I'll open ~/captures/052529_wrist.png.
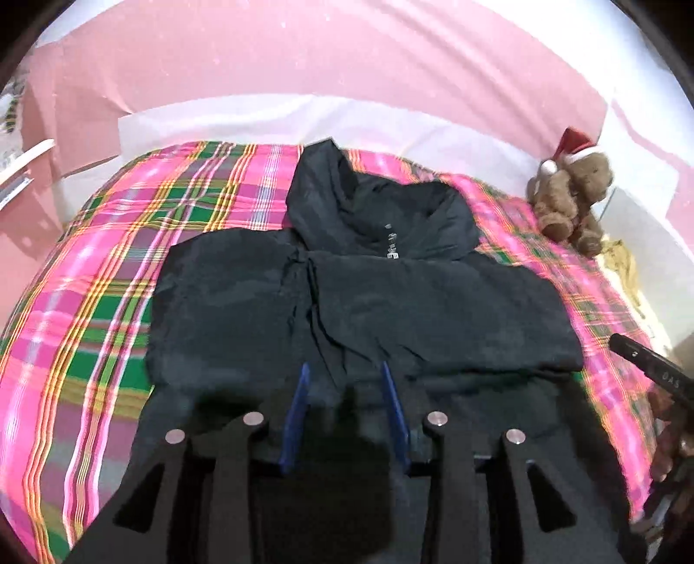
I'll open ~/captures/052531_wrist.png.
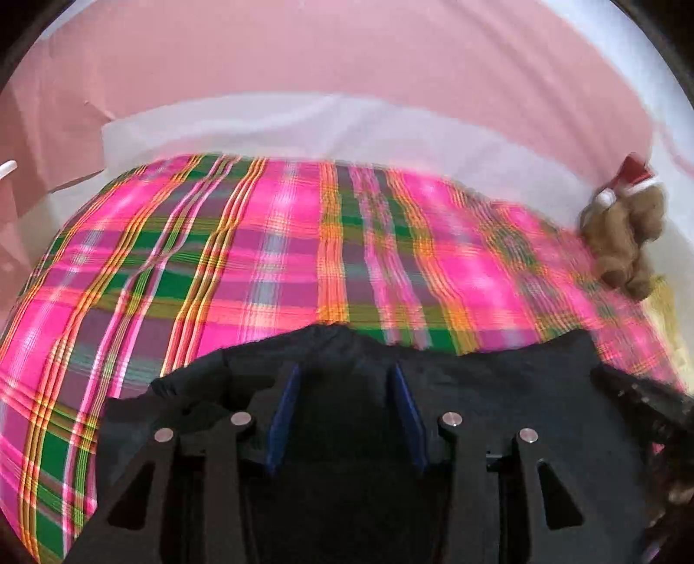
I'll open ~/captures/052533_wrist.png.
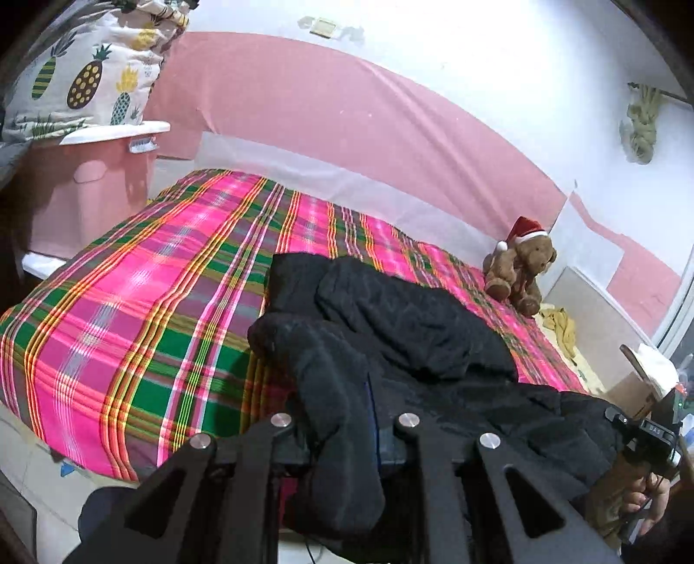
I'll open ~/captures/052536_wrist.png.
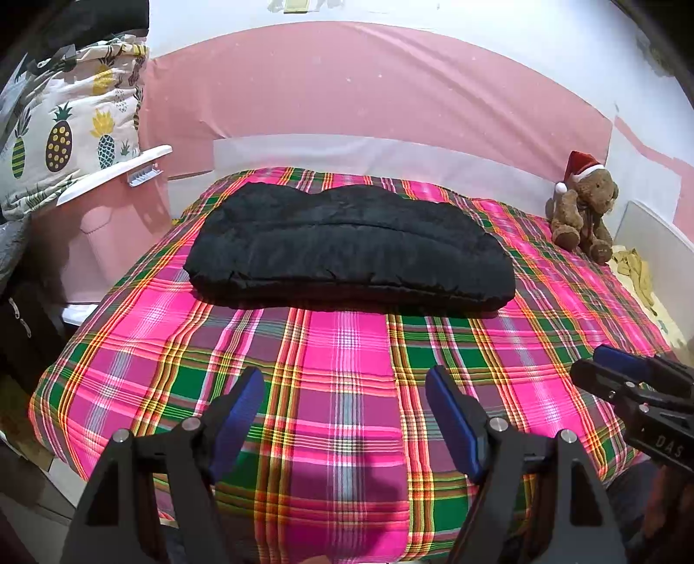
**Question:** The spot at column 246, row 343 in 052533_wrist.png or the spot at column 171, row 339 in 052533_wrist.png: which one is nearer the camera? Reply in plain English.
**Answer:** The spot at column 171, row 339 in 052533_wrist.png is in front.

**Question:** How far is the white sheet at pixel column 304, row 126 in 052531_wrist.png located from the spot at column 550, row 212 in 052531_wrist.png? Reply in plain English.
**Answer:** Around 28.0 inches, point to point.

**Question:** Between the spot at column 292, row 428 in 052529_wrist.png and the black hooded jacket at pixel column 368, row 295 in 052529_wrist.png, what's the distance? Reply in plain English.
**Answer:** About 5.8 inches, straight-line.

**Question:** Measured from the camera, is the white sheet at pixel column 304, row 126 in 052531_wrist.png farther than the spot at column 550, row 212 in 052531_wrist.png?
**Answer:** no

